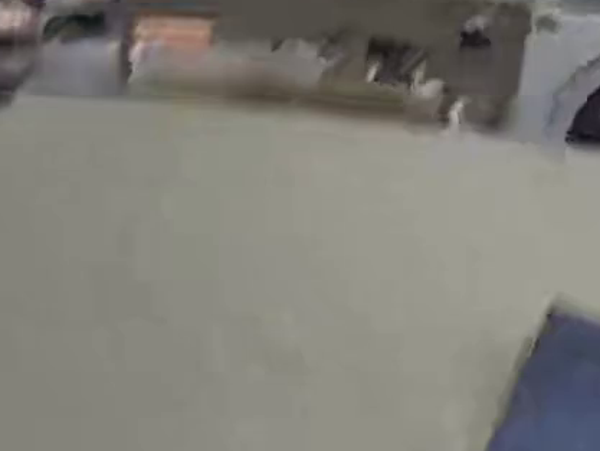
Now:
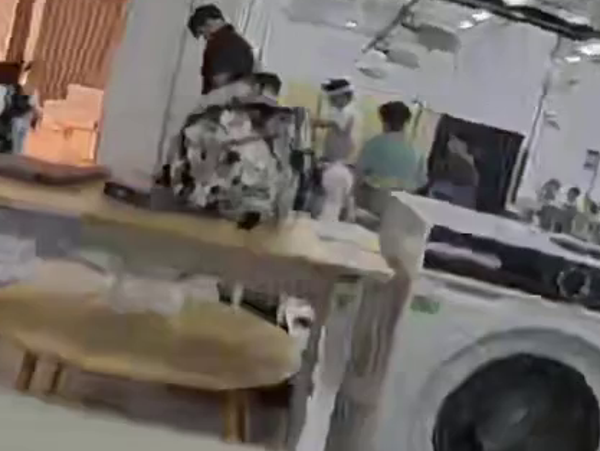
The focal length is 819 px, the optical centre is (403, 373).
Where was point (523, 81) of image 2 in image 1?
out of view
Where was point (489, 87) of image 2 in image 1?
out of view
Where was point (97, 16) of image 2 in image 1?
out of view
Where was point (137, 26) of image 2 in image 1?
out of view
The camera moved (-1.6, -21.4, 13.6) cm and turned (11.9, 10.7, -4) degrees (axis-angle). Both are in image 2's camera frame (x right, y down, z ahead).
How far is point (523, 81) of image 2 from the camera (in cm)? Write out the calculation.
Same point in image 1: out of view, so can't triangulate
Depth ≈ 792.8 cm
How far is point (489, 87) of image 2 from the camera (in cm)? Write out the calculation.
Same point in image 1: out of view, so can't triangulate
Depth ≈ 789.3 cm
